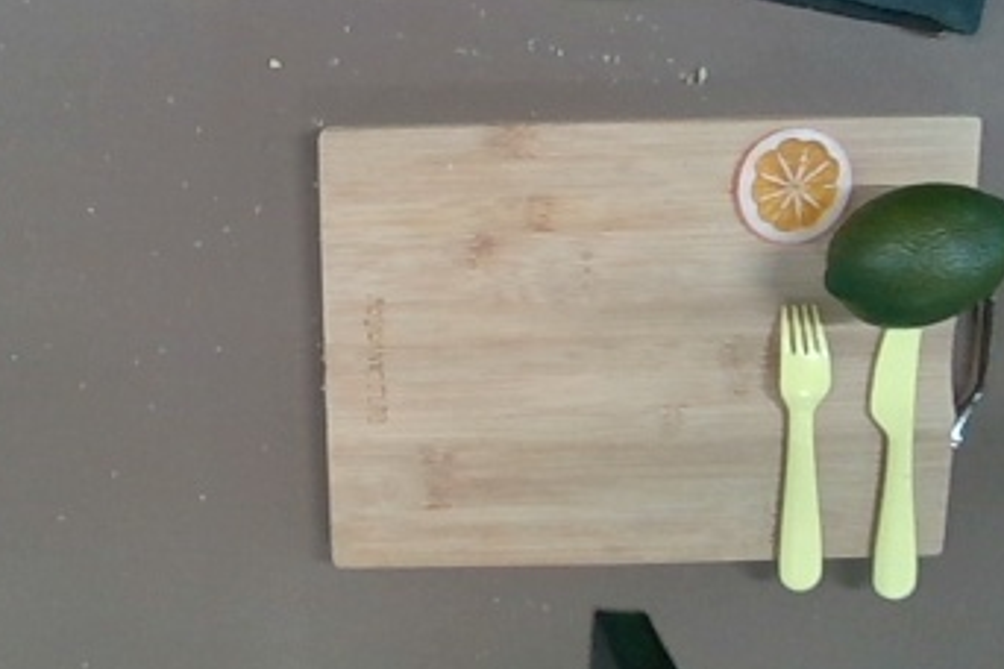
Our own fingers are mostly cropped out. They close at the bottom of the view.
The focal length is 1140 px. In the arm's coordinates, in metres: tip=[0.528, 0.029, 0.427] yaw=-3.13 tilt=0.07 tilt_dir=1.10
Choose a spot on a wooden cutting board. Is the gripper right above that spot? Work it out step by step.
Wooden cutting board: at (553, 300)
Spot straight below the gripper: (339, 196)
Error right in the image: about 0.108 m
Error up in the image: about -0.054 m
Image right, in the arm's axes = (cos(yaw), sin(yaw)) = (cos(-3.13), sin(-3.13)) = (-1.000, -0.012)
Image up, in the arm's axes = (-sin(yaw), cos(yaw)) = (0.012, -1.000)
Move = error right * image right + error up * image up = 0.108 * (-1.000, -0.012) + (-0.054) * (0.012, -1.000) = (-0.109, 0.053) m
New position = tip + move = (0.528, 0.029) + (-0.109, 0.053) = (0.419, 0.082) m
Distance to move = sqrt((-0.109)^2 + 0.053^2) = 0.121 m
Lined up (within 0.02 m)? 0.121 >= 0.02, so no
